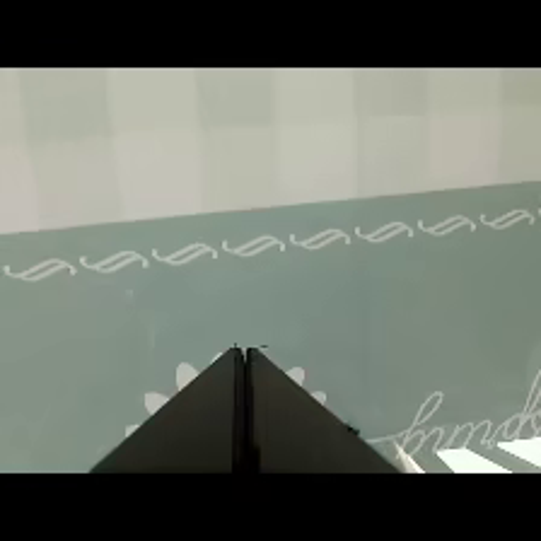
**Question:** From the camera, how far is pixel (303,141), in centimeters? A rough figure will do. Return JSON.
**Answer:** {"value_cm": 29}

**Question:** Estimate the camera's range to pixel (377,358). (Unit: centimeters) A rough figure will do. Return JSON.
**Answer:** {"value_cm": 32}

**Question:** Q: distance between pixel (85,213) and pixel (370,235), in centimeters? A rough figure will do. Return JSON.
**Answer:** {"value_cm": 15}

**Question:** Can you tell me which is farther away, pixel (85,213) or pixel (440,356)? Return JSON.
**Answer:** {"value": "pixel (440,356)"}

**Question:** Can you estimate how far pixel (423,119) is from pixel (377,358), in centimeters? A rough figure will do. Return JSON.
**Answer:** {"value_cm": 13}

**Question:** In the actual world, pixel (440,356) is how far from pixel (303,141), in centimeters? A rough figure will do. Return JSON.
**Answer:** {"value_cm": 14}

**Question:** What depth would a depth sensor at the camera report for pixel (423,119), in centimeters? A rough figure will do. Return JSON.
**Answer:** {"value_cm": 30}

